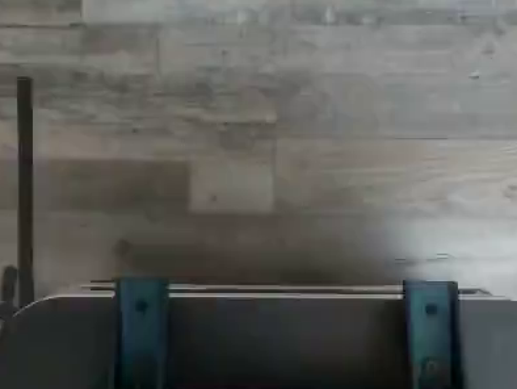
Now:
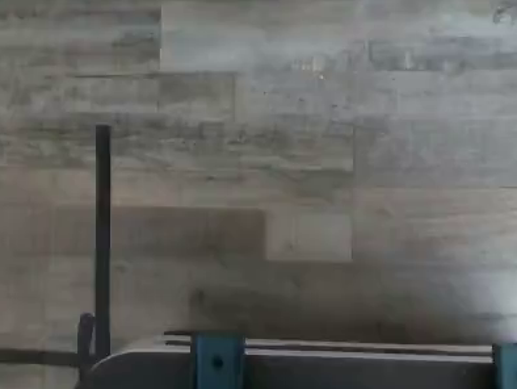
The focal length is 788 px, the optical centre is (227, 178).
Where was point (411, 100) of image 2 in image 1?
[331, 54]
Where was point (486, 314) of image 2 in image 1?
[401, 260]
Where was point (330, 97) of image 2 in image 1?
[253, 50]
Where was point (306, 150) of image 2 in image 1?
[230, 102]
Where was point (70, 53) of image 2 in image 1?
out of view
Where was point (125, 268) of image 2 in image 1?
[49, 221]
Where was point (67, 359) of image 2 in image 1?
out of view
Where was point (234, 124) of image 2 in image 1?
[158, 76]
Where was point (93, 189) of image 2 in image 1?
[15, 142]
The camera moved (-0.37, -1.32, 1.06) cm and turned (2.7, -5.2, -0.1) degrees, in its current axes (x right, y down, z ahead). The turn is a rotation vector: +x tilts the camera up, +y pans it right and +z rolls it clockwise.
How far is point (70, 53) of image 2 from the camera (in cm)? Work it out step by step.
Same point in image 1: out of view, so can't triangulate
Depth ≈ 102.3 cm
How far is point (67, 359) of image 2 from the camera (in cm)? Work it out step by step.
Same point in image 1: out of view, so can't triangulate
Depth ≈ 99.7 cm
